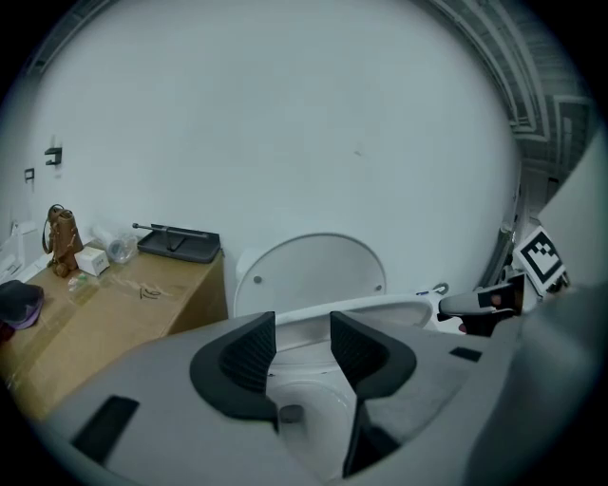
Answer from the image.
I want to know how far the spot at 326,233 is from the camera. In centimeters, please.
Roughly 25.7 centimeters.
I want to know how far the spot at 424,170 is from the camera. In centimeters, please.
Roughly 45.5 centimeters.
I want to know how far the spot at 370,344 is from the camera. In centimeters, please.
Roughly 6.4 centimeters.
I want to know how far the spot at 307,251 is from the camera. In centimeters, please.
Roughly 25.9 centimeters.
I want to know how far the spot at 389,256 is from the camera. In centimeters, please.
Roughly 57.8 centimeters.
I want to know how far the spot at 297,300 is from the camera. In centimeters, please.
Roughly 28.2 centimeters.
